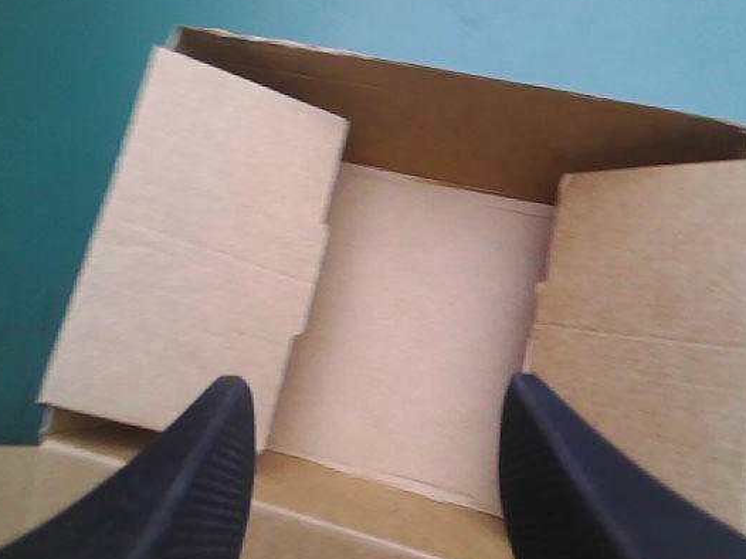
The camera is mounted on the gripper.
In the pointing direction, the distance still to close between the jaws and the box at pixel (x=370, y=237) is 0.300 metres.
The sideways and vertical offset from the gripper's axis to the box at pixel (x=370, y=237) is 0.001 metres to the right and 0.077 metres down.
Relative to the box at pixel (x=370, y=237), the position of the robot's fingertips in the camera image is lower.
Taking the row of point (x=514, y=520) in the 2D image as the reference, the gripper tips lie above it.
